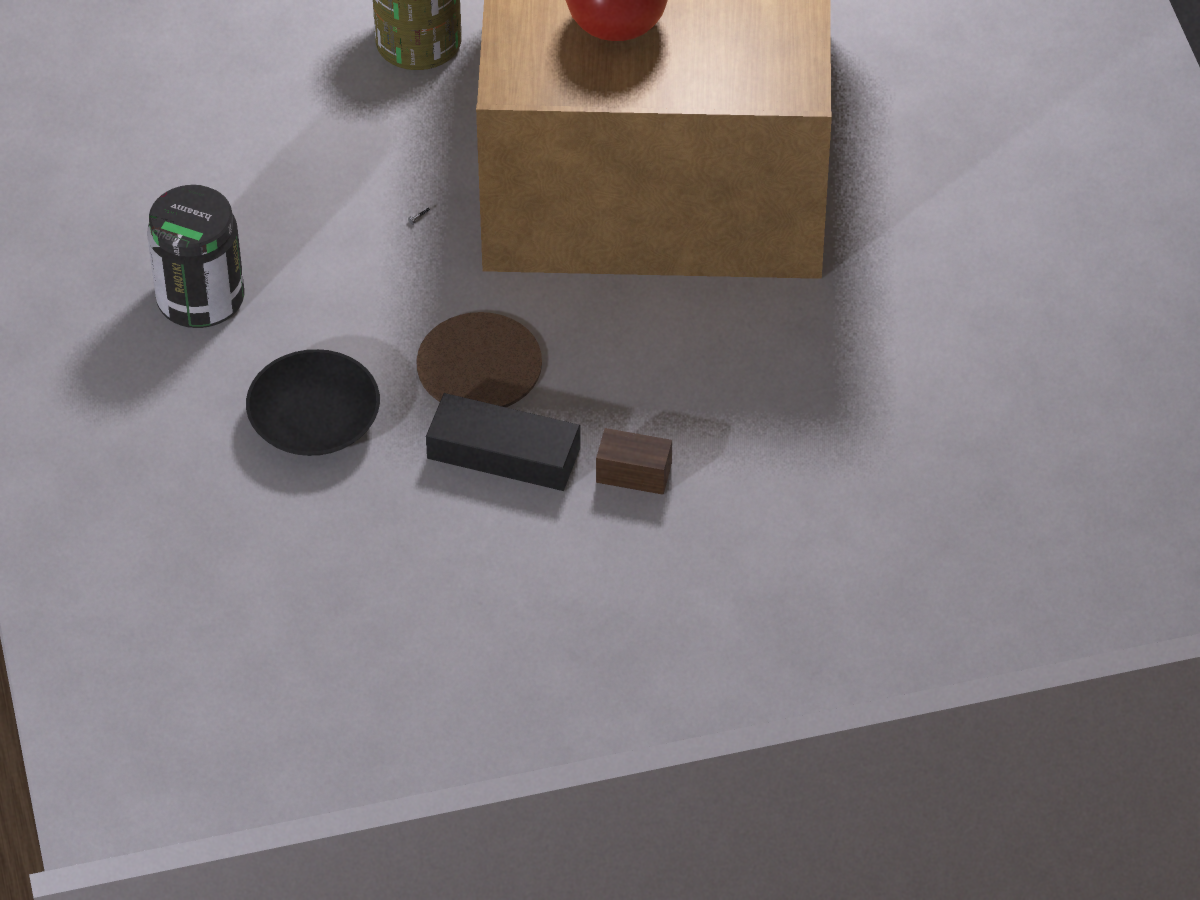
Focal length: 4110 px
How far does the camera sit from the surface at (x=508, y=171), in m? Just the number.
3.33

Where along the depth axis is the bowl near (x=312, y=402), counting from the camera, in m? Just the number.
3.34

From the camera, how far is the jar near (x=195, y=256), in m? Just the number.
3.32

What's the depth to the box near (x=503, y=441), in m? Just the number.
3.28

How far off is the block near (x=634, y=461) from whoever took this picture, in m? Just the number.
3.26

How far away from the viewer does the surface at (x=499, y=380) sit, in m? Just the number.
3.35

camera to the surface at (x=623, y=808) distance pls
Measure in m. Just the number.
3.01

